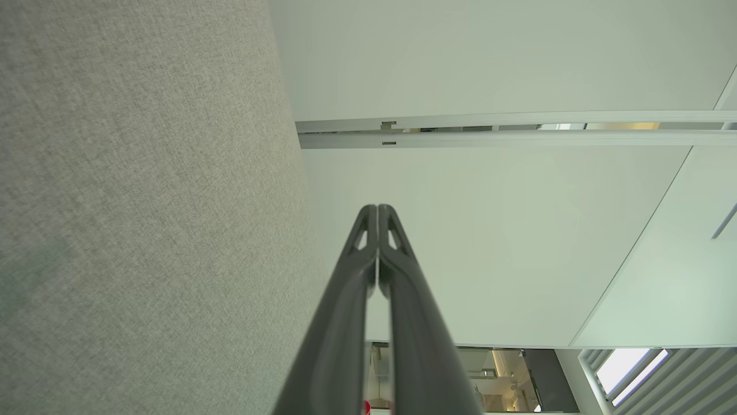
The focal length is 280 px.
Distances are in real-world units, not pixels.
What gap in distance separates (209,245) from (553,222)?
84.9 cm

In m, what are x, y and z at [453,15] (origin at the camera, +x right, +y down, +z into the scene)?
(0.166, -0.358, 0.539)

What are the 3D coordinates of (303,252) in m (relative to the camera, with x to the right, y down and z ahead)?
(-0.093, 0.078, 0.405)

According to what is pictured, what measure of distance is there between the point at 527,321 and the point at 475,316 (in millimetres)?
189

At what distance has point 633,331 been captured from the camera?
98.3 centimetres

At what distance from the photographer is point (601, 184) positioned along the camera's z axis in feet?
2.289

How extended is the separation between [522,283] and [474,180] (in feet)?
1.424

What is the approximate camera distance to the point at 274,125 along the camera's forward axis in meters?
0.312

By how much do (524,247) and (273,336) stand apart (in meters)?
0.778

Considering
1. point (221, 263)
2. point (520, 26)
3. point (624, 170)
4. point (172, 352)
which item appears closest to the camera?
point (172, 352)

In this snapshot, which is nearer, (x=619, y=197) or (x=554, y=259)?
(x=619, y=197)

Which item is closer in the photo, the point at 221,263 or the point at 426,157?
the point at 221,263

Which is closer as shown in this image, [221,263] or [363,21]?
[221,263]

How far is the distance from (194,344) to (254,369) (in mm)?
92

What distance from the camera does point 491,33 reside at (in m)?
0.550

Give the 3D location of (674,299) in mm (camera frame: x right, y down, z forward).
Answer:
(1032, 339, 885)

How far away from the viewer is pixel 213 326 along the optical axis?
0.677ft

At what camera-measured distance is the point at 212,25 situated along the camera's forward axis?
8.26 inches

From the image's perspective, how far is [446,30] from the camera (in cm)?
55.5

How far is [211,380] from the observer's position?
0.666 feet

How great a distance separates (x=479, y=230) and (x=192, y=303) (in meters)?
0.769

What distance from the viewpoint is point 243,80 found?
251 millimetres

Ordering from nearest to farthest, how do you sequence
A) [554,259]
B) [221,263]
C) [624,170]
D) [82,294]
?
[82,294]
[221,263]
[624,170]
[554,259]
